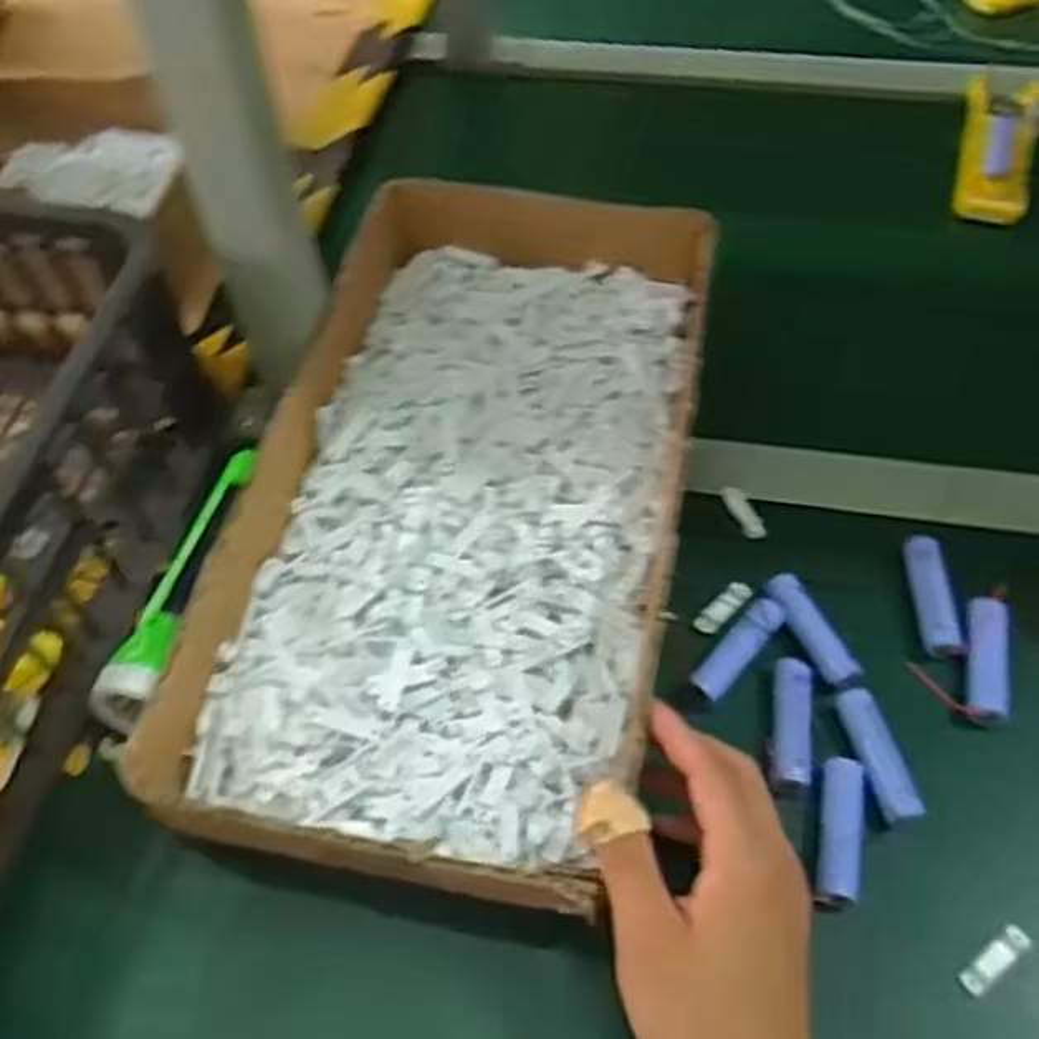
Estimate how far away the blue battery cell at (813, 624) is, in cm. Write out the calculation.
Edge pixels: (775, 576), (850, 685)
Real size ≈ 6.8 cm
Size in the image = √((850 - 775)² + (685 - 576)²) = 132 px
Focal length ≈ 1040 px
Depth = focal length · real size / size in the image = 1040 · 6.8 / 132 = 53.6 cm
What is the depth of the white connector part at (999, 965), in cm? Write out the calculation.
Edge pixels: (1025, 931), (965, 991)
Real size ≈ 3.7 cm
Size in the image = √((1025 - 965)² + (991 - 931)²) = 85 px
Depth = focal length · real size / size in the image = 1040 · 3.7 / 85 = 45.3 cm
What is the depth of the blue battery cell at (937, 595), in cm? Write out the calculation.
Edge pixels: (918, 535), (946, 656)
Real size ≈ 6.5 cm
Size in the image = √((946 - 918)² + (656 - 535)²) = 124 px
Depth = focal length · real size / size in the image = 1040 · 6.5 / 124 = 54.5 cm
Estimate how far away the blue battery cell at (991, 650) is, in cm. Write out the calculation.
Edge pixels: (988, 596), (988, 719)
Real size ≈ 6.2 cm
Size in the image = 719 - 596 = 123 px
Depth = focal length · real size / size in the image = 1040 · 6.2 / 123 = 52.4 cm
